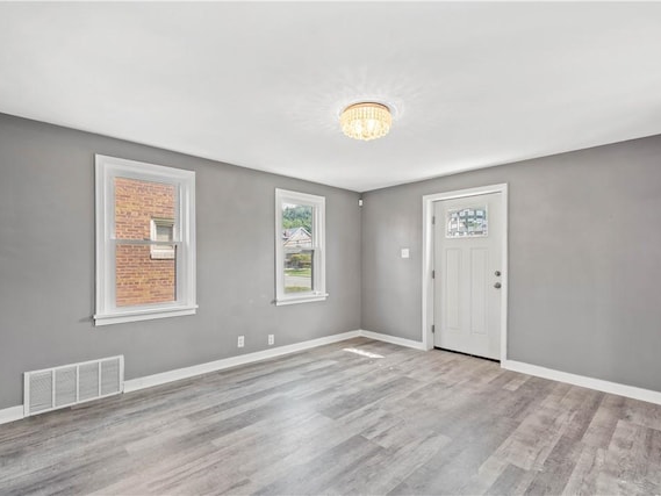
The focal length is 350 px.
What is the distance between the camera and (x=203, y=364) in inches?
153

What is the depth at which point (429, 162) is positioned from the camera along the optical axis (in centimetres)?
405

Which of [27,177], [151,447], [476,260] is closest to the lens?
[151,447]

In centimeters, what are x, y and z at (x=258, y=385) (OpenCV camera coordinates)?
(-72, 138, 353)

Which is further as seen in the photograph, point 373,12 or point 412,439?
point 412,439

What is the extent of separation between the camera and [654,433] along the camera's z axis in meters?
2.60

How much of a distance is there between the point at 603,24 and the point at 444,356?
12.6 ft

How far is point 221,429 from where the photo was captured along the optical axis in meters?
2.64

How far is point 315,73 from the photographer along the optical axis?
2.16 m

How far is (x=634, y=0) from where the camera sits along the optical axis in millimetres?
1550

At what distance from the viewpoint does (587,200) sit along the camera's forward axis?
3576mm

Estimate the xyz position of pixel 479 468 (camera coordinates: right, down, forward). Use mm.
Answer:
(921, 1367, 2175)

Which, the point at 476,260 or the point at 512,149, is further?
the point at 476,260

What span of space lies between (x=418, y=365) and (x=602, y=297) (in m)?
2.01

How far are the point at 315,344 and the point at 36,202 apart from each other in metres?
3.55

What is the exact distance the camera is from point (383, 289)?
553 centimetres

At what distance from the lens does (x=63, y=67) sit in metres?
2.10

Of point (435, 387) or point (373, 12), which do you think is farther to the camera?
point (435, 387)

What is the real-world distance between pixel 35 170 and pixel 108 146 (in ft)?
1.97

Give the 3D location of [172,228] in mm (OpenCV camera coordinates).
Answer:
(-1708, -212, 3796)

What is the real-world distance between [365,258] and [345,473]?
3909 millimetres

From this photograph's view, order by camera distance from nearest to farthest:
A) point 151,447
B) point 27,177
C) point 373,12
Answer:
1. point 373,12
2. point 151,447
3. point 27,177

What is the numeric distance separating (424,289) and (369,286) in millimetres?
1012
